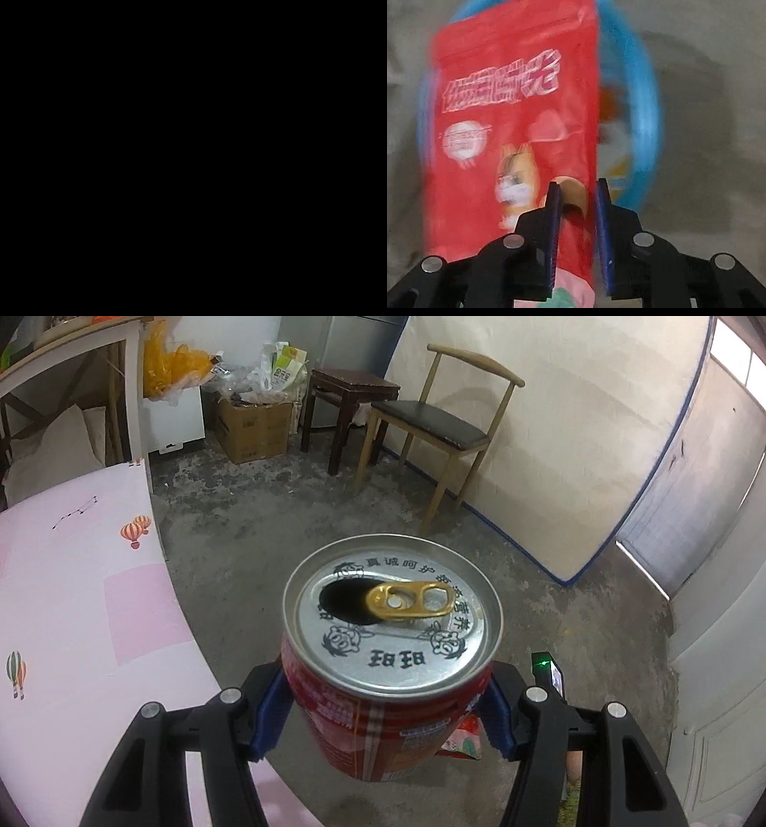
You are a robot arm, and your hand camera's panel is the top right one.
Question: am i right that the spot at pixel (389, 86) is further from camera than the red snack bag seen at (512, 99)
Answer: yes

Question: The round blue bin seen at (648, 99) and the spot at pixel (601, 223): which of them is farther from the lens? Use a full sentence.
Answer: For the round blue bin seen at (648, 99) versus the spot at pixel (601, 223), the deeper object is the round blue bin seen at (648, 99).

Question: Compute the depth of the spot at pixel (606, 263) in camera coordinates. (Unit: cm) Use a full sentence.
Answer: Relative to the camera, the spot at pixel (606, 263) sits at a depth of 7.2 centimeters.

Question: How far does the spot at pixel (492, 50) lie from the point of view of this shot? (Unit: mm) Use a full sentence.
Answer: From the viewpoint of this photo, the spot at pixel (492, 50) is 147 millimeters away.

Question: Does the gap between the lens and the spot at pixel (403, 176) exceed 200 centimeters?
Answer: no

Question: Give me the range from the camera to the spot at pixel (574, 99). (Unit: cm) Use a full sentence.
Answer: From where the picture was taken, the spot at pixel (574, 99) is about 12.1 centimeters away.

